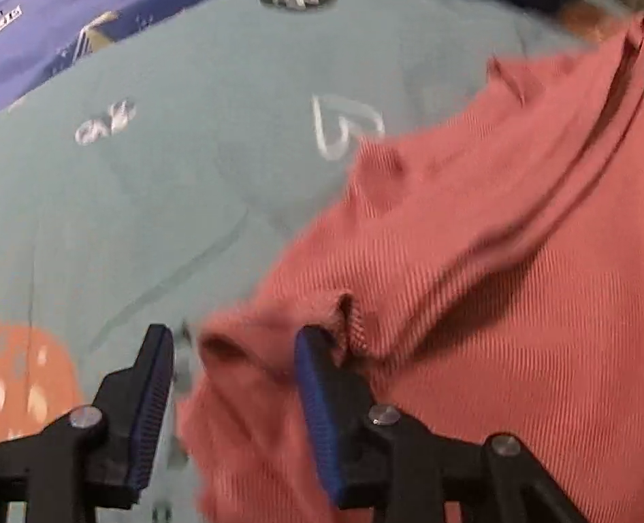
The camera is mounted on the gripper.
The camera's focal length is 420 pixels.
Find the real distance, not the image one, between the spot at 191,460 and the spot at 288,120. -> approx. 18.2 centimeters
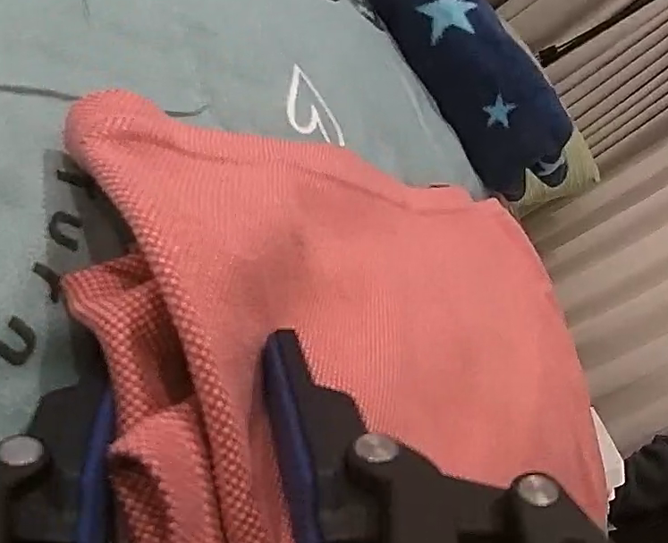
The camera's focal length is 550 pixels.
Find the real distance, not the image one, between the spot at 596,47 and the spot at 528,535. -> approx. 162.7 centimeters
